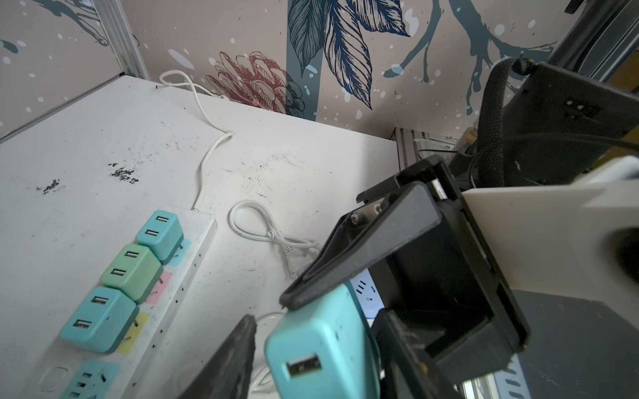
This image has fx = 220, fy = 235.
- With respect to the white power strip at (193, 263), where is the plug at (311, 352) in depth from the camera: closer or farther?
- Closer
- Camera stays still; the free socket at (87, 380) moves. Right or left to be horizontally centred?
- Right
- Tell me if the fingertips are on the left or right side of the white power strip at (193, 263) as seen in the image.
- Right
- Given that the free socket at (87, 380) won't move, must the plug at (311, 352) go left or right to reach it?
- Left
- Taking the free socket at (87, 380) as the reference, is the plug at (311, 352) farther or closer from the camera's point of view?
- Closer
